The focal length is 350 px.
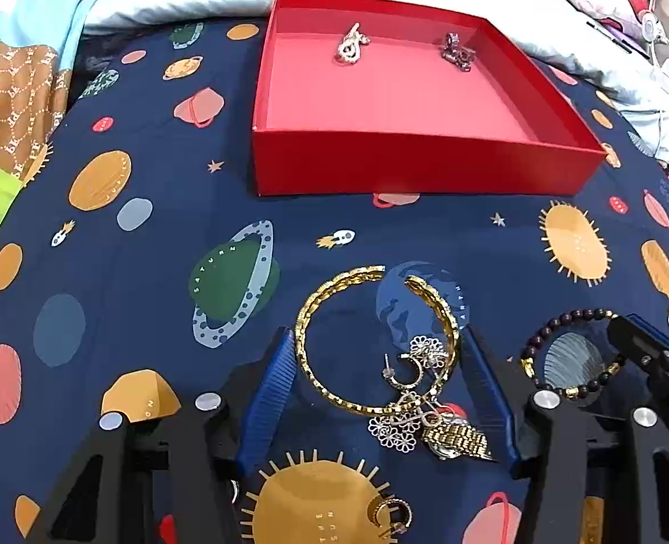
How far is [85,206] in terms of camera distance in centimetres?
18.8

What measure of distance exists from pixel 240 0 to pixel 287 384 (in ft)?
1.266

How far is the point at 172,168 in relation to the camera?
20.8 centimetres

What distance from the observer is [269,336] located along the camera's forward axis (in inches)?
6.53

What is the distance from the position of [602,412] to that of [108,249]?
0.305m

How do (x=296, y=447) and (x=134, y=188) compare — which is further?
(x=134, y=188)

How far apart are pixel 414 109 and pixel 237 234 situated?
0.575ft

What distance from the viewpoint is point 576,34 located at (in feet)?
1.380

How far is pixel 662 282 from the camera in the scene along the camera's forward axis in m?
0.202

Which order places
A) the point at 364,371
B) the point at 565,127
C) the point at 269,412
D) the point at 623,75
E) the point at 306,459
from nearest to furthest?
the point at 269,412
the point at 306,459
the point at 364,371
the point at 565,127
the point at 623,75

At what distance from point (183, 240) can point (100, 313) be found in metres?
0.063

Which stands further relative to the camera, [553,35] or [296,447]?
[553,35]

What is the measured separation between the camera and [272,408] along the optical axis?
3.68 inches

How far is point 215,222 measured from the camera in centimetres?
19.2

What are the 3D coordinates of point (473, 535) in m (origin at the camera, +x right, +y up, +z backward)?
(0.060, -0.128, -0.124)

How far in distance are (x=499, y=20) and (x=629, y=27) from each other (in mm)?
749

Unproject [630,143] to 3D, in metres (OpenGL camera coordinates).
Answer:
(0.367, 0.154, -0.303)

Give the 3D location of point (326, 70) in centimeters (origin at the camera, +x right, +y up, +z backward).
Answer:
(-1.1, 17.5, -27.5)

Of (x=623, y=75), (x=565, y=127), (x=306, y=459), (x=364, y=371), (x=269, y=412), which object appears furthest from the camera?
(x=623, y=75)

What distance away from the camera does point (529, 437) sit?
0.207 ft

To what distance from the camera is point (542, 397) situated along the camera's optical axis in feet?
0.228

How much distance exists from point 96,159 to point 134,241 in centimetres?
9.2
